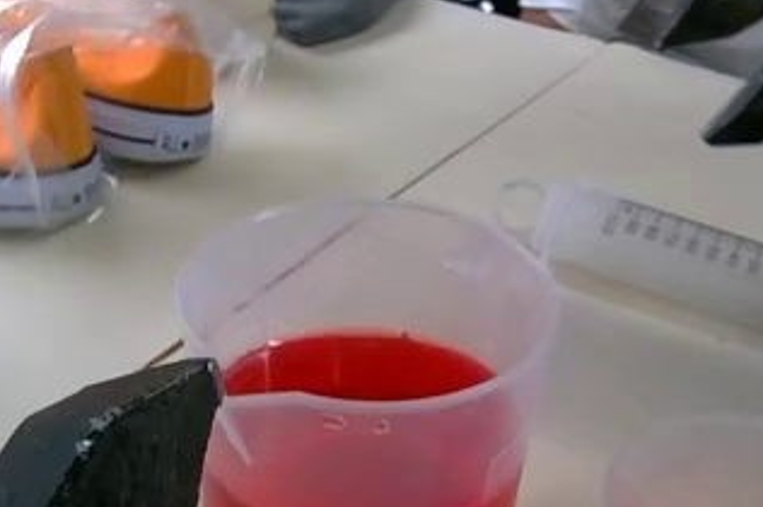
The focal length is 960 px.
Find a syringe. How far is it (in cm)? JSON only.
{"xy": [752, 283], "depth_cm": 40.2}
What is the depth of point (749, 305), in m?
0.405
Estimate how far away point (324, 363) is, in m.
0.275
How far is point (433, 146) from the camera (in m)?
0.538
